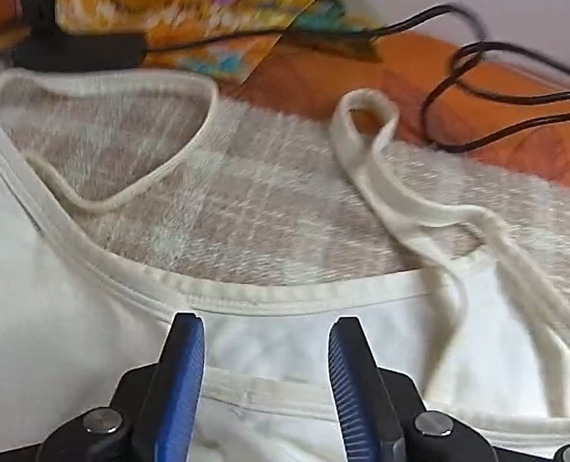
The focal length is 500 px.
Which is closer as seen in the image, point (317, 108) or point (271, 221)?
point (271, 221)

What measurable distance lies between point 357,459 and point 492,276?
12.4 cm

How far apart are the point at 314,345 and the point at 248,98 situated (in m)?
0.111

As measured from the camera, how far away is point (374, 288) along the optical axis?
0.178 metres

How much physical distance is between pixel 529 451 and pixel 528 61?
200 mm

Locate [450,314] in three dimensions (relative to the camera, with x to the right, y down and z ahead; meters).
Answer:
(0.061, 0.031, 0.177)

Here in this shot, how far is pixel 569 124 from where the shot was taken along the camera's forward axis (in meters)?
0.233

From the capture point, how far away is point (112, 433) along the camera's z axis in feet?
0.242

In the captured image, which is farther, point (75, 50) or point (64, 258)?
point (75, 50)

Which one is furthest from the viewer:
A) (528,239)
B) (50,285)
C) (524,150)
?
(524,150)

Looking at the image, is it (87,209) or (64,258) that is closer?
(64,258)

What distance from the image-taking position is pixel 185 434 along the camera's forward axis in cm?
8.8

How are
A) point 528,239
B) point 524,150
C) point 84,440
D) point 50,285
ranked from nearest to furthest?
point 84,440
point 50,285
point 528,239
point 524,150

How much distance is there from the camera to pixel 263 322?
0.170m

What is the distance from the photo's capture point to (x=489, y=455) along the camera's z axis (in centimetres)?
6.9

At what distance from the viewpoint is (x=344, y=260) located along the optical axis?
0.604 ft

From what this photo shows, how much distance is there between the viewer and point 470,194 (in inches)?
7.97

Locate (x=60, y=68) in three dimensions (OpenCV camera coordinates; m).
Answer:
(-0.105, -0.076, 0.210)

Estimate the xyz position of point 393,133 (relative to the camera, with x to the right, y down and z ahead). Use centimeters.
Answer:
(4.8, -4.2, 21.2)

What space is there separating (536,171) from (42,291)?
8.39 inches

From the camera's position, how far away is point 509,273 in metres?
0.188

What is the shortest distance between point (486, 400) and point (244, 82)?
0.167m

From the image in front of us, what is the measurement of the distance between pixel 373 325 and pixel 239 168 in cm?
8.0
